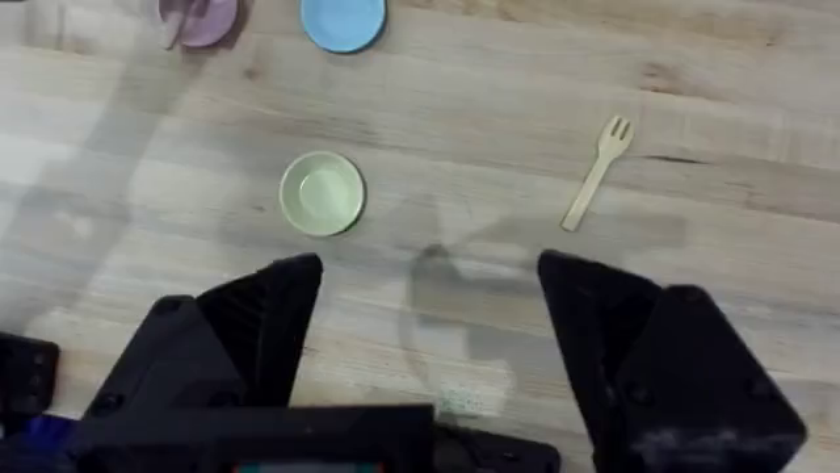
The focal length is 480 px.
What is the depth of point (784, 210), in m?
0.425
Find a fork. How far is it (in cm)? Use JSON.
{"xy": [617, 135], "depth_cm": 43.3}
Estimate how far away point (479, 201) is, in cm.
44.6
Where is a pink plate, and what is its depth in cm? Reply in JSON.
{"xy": [211, 32], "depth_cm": 45.7}
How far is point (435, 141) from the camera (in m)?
0.449
